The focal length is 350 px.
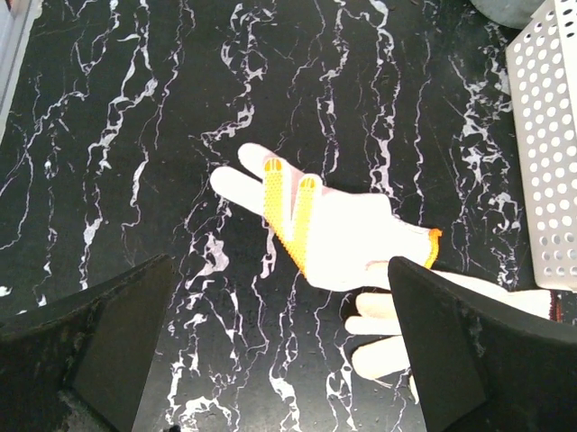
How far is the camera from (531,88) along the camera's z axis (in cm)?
35.1

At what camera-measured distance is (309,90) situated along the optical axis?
0.381 metres

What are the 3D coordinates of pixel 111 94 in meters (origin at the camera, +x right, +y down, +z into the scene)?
(-0.181, -0.133, 0.373)

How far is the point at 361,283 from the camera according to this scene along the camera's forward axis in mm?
336

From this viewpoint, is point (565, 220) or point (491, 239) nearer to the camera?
point (565, 220)

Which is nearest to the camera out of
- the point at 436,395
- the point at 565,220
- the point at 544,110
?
the point at 436,395

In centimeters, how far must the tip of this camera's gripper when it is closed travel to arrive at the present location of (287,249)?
18.9

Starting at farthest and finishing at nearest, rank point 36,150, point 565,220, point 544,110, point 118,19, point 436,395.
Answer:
1. point 118,19
2. point 36,150
3. point 544,110
4. point 565,220
5. point 436,395

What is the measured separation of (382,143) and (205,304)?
0.807 ft

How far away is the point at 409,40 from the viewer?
0.395 m

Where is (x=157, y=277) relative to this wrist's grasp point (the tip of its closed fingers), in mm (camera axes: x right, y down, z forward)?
(-46, 3, -17)

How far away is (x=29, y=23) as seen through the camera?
38.2 centimetres

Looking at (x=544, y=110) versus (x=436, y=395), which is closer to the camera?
(x=436, y=395)

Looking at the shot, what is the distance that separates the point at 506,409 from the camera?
7.2 centimetres

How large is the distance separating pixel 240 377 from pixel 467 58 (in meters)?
0.420

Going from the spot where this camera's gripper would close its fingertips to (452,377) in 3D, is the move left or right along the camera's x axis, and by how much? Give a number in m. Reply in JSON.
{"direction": "right", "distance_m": 0.047}

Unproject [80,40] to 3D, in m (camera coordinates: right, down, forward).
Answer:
(-0.219, -0.195, 0.381)

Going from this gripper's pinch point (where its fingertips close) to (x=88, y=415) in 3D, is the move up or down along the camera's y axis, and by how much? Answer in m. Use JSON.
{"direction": "down", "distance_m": 0.030}

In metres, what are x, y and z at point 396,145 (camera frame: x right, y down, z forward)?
(0.122, -0.079, 0.374)

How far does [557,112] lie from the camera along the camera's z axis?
0.319 m

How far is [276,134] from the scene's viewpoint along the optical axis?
1.219ft

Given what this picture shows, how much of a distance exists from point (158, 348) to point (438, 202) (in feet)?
1.033

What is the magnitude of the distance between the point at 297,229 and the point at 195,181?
118 mm

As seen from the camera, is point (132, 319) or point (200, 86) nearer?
point (132, 319)

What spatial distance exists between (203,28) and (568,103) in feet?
1.197

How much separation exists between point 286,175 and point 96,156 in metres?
0.198

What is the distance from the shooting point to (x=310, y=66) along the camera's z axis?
386 millimetres
